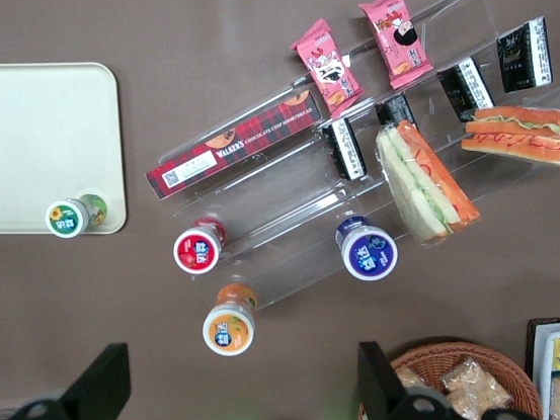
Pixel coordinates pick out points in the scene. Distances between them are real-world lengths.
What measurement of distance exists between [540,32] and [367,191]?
0.943 ft

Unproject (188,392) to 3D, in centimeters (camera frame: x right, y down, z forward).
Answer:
(-16.3, 32.5, 68.7)

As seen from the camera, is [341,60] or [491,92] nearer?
[341,60]

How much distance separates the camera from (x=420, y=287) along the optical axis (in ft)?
2.140

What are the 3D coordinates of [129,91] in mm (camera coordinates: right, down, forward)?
(-233, -183, 596)

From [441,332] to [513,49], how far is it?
44.7 cm

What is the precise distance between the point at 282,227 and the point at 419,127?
26.2 cm

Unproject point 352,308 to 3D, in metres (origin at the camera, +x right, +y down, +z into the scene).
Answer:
(0.122, 0.166, 0.659)

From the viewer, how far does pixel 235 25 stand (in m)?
0.578

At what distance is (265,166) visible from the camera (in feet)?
1.993

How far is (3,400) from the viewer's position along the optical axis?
2.265 ft

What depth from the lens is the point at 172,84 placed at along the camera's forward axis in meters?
0.594

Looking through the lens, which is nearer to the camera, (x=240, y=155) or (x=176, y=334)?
(x=240, y=155)

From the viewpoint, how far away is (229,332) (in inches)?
16.32

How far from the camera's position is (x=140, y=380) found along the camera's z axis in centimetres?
68.3

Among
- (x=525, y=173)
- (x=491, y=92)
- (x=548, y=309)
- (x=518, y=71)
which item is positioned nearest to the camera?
(x=518, y=71)

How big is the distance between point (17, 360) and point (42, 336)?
0.069 metres

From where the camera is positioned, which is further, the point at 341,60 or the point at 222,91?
the point at 222,91

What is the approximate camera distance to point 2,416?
2.248ft

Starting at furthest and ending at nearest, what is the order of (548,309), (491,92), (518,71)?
(548,309) → (491,92) → (518,71)

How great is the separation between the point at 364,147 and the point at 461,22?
228 millimetres

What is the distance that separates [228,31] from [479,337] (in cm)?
64.5

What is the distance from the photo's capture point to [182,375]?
2.236 feet
